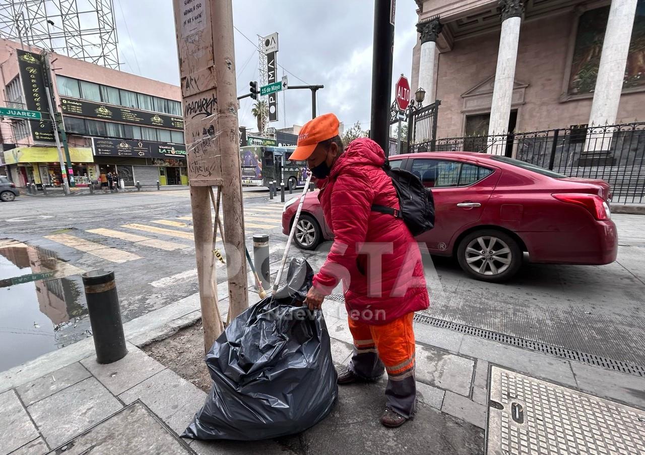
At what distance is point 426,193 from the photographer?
6.52 ft

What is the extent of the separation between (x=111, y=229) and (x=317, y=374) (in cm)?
896

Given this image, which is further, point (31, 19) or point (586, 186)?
point (31, 19)

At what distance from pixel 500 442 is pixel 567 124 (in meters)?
19.3

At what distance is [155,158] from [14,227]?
94.3 ft

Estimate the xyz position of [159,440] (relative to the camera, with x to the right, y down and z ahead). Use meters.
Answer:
(-0.95, 1.24, 1.77)

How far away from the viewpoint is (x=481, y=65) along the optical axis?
58.3 feet

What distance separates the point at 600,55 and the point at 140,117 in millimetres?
37878

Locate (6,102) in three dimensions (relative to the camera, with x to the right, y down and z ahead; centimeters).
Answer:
(-2934, -1164, 2816)

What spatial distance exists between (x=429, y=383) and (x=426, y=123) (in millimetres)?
12282

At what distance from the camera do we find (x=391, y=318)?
1.78 metres

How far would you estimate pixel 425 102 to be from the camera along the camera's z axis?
17297 mm

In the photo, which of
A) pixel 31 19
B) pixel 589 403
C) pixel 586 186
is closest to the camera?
pixel 589 403

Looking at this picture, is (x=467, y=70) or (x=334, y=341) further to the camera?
(x=467, y=70)

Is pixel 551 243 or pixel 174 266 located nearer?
pixel 551 243

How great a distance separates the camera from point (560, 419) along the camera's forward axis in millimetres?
1857

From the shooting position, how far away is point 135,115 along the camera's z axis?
106ft

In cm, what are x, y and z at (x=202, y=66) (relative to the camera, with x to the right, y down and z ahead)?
(-79, -106, 200)

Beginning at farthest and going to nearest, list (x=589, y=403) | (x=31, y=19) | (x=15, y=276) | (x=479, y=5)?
1. (x=31, y=19)
2. (x=479, y=5)
3. (x=15, y=276)
4. (x=589, y=403)

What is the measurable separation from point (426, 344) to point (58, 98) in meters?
36.1

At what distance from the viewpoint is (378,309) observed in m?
1.78

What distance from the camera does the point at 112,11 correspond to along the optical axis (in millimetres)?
32469

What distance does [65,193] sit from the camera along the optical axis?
22562 mm
